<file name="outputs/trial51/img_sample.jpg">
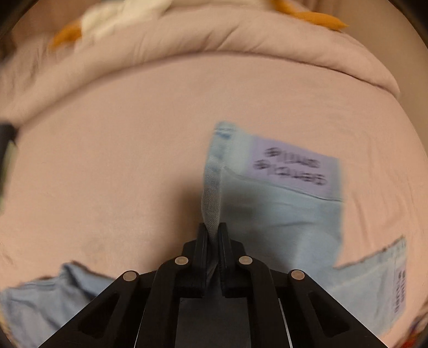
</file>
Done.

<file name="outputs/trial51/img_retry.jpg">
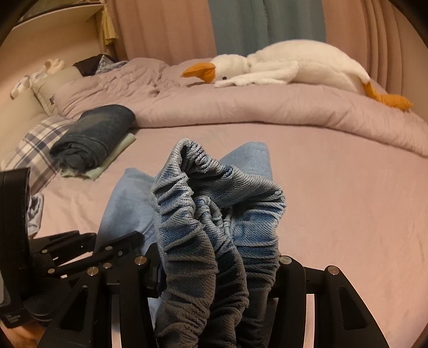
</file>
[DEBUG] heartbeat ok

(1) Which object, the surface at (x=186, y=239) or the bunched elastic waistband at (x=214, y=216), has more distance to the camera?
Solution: The bunched elastic waistband at (x=214, y=216) is the more distant one.
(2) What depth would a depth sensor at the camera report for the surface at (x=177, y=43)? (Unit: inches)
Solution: The surface at (x=177, y=43) sits about 35.2 inches away.
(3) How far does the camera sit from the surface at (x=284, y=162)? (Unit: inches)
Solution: I'd say 10.0 inches.
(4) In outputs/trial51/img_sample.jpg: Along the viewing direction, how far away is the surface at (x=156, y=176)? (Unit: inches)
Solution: I'd estimate 4.8 inches.
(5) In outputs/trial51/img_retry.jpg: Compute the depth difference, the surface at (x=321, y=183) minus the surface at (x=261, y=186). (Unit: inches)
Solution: Roughly 4.8 inches.
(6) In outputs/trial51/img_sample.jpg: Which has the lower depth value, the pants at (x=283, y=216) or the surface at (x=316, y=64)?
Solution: The pants at (x=283, y=216) is closer to the camera.
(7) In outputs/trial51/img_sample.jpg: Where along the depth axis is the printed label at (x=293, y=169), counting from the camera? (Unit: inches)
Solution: Around 4.7 inches.
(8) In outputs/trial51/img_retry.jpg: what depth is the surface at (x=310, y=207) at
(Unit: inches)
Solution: Roughly 7.3 inches.
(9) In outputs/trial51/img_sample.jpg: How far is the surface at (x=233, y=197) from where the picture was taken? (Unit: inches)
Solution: 4.6 inches, roughly.
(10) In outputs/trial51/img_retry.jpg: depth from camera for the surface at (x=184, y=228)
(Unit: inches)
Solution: 2.8 inches or so.
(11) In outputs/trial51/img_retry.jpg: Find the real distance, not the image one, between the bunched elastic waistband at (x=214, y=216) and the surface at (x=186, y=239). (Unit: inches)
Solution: I get 1.0 inches.
